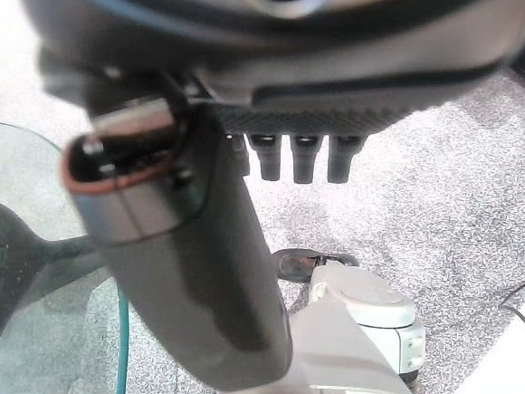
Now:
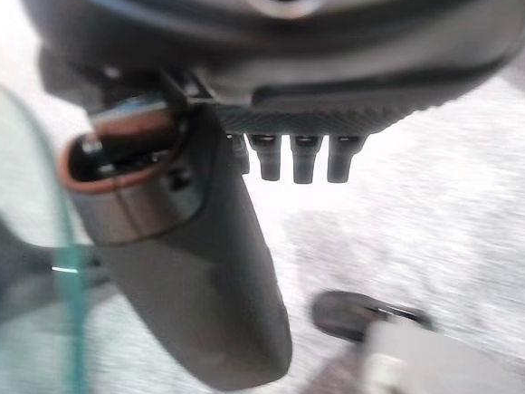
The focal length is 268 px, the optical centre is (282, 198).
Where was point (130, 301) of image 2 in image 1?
on the gripper
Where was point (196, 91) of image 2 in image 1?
on the gripper
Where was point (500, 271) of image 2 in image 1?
[404, 221]
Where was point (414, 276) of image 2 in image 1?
[344, 231]
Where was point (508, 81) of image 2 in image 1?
hidden
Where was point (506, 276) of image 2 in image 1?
[408, 224]
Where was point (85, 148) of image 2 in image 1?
on the gripper
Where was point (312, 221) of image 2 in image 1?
[267, 197]
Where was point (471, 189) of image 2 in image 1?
[384, 162]
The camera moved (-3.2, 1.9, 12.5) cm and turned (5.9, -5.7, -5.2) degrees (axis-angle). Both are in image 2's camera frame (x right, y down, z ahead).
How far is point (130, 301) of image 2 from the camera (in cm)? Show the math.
Match in image 1: it moves with the camera, so can't triangulate
Depth ≈ 6.7 cm
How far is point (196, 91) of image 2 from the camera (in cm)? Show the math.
Match in image 1: it moves with the camera, so can't triangulate
Depth ≈ 5.4 cm
